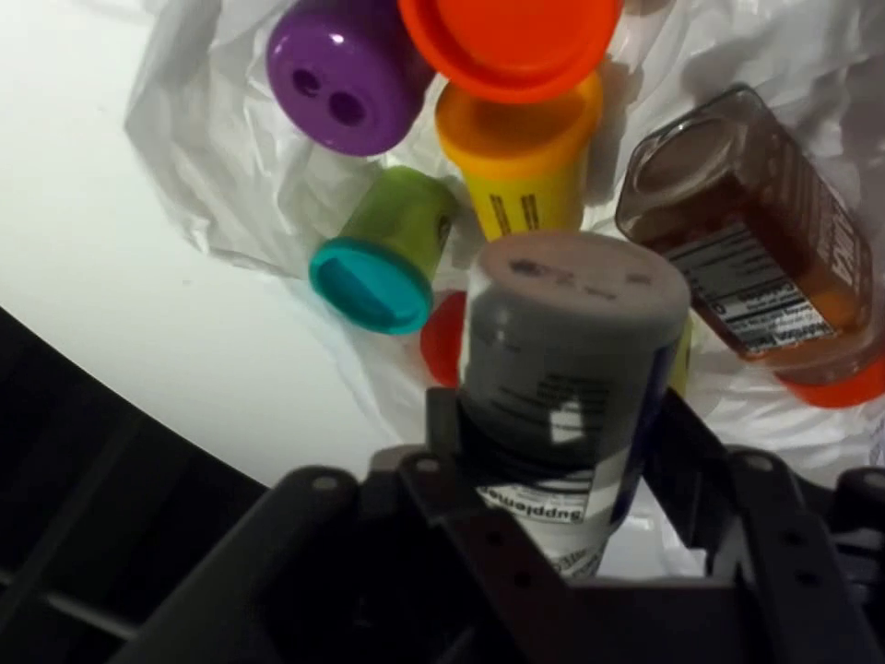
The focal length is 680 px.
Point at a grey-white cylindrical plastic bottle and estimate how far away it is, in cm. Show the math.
Position in the image: (573, 368)
Edges: (460, 368), (647, 426)
Size in the image = sqrt((647 - 460)^2 + (426 - 368)^2) = 196 px
Real size: about 4.1 cm
Depth = focal length * real size / size in the image = 680 * 4.1 / 196 = 14.2 cm
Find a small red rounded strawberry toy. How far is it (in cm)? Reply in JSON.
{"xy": [442, 337], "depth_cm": 31.1}
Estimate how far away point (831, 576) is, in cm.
8.8
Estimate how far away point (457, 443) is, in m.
0.138
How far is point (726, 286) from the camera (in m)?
0.209
